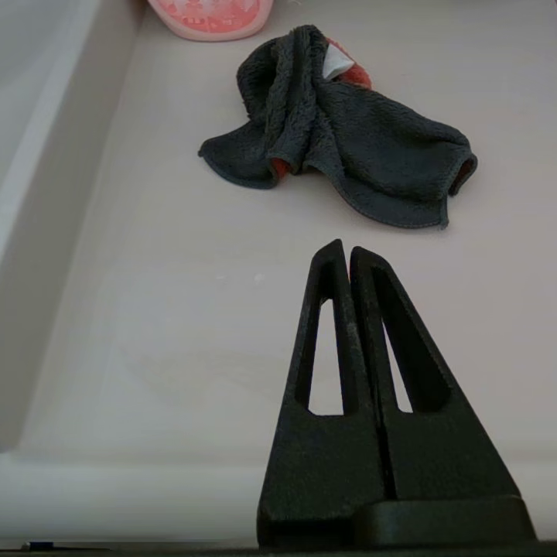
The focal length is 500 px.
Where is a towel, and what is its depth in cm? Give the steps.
Location: (346, 131)
Edge pixels: (237, 86), (451, 196)
Apparent size = sqrt((451 - 237)^2 + (196 - 86)^2) = 241 px
Physical size: about 16.7 cm
Distance = focal length * physical size / apparent size = 500 * 16.7 / 241 = 34.6 cm
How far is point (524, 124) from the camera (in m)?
0.368
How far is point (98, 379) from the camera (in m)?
0.269
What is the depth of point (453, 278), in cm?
30.2
